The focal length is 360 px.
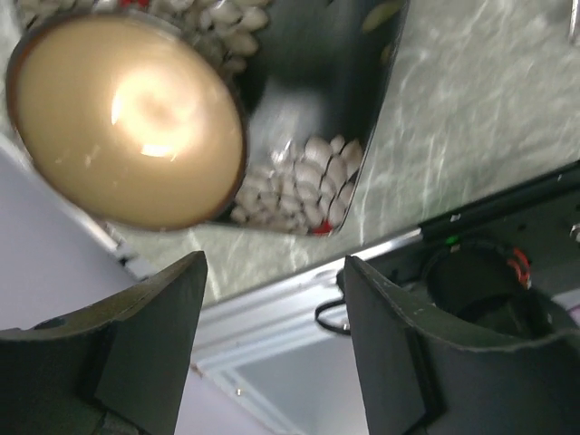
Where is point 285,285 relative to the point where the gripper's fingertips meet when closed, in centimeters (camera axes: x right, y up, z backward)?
(0.2, -4.1, -17.1)

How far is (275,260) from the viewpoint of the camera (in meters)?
0.31

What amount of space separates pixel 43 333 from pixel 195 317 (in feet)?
0.23

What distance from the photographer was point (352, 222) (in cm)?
28.1

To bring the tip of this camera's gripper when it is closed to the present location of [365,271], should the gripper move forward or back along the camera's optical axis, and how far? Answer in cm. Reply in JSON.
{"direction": "back", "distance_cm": 3.0}

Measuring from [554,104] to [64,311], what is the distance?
1.265 feet

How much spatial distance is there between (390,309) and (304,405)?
410 millimetres

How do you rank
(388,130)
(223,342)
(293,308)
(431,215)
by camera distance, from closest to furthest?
(388,130), (431,215), (293,308), (223,342)

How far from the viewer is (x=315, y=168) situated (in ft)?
0.78

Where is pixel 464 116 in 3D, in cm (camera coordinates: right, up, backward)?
(11.5, 6.8, -23.0)

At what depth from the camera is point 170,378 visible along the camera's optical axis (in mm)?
106

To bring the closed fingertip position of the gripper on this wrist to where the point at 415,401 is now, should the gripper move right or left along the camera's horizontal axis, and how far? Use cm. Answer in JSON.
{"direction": "right", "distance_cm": 3.0}

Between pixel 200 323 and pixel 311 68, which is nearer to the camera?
pixel 311 68

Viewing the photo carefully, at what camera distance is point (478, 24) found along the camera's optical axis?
200 millimetres

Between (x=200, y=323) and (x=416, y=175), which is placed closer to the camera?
(x=416, y=175)

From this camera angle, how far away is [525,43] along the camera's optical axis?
0.20m

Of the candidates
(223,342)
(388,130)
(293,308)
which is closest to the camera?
(388,130)

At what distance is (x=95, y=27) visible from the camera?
0.484ft

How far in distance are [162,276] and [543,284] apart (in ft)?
1.08

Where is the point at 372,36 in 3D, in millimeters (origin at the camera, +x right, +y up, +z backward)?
(44, 96, -185)

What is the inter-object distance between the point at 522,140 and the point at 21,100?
292 mm

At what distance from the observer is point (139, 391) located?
8.5cm

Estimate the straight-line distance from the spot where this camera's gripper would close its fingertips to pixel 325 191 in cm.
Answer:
10.4

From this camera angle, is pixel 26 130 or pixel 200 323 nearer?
pixel 26 130

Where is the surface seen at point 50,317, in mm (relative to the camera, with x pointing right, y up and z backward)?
(-185, -76, -271)

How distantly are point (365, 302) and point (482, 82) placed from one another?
182mm

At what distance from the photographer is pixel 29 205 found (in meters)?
0.28
